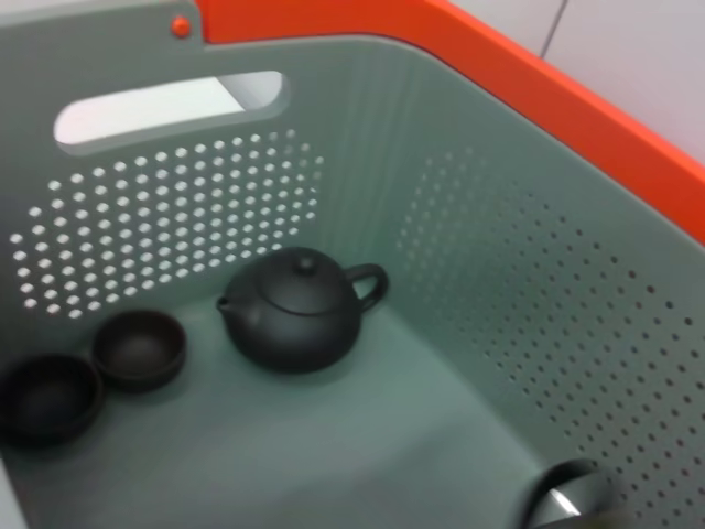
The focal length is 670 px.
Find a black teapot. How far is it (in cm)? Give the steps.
Position in the image: (292, 309)
Edge pixels: (244, 268), (354, 338)
Size in pixels = sqrt((354 - 244)^2 + (338 - 268)^2) = 130 px
True size ≈ 7.6 cm
Depth = focal length * true size / size in pixels = 670 * 7.6 / 130 = 39.2 cm
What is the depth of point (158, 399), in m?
0.359
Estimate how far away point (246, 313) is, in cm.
36.5
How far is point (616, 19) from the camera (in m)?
0.329
